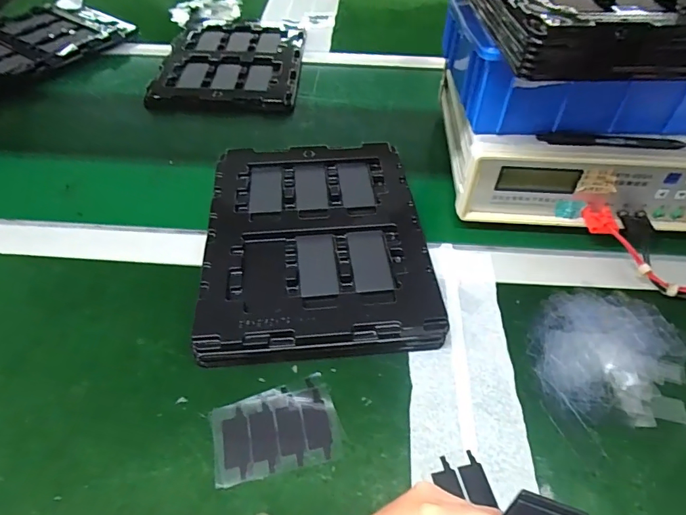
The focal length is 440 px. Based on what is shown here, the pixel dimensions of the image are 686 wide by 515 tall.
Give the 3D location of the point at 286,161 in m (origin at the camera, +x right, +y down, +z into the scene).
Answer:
(-0.068, -0.116, 0.536)

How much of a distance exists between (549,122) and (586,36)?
117mm

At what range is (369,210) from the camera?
47.8 cm

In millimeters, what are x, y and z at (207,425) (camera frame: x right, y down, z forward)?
(-107, 134, 351)

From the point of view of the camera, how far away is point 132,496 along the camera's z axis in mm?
317

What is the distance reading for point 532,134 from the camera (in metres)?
0.438

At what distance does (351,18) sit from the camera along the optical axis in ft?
2.778

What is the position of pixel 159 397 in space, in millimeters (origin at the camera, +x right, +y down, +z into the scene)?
(-150, 115, 361)

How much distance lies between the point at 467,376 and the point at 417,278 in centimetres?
9.7

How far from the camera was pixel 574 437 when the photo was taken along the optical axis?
0.348 m

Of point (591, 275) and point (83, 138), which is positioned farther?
point (83, 138)

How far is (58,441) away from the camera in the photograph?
33.6cm

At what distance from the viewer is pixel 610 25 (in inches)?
12.49

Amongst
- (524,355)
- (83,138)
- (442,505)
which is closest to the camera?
(442,505)

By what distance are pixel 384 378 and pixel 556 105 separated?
302mm

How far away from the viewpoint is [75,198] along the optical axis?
0.525 meters

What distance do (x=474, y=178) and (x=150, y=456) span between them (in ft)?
1.240

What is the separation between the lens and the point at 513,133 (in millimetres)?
439

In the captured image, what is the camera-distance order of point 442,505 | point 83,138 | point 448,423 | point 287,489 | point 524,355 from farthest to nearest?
1. point 83,138
2. point 524,355
3. point 448,423
4. point 287,489
5. point 442,505

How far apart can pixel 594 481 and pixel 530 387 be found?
0.078m

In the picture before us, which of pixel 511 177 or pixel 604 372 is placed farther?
pixel 511 177

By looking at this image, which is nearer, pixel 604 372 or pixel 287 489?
pixel 287 489

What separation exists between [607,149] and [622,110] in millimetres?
38
